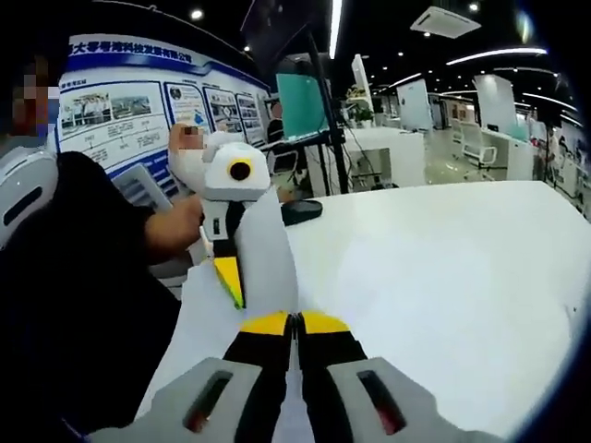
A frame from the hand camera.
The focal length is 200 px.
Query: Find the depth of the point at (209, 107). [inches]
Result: 81.8 in
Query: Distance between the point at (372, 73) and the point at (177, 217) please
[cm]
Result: 575.9 cm
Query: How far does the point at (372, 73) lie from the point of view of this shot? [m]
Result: 3.713 m
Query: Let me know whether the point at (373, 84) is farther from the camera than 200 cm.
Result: Yes
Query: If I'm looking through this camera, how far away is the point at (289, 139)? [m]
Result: 0.627 m
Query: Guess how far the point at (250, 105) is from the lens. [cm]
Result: 342.3 cm
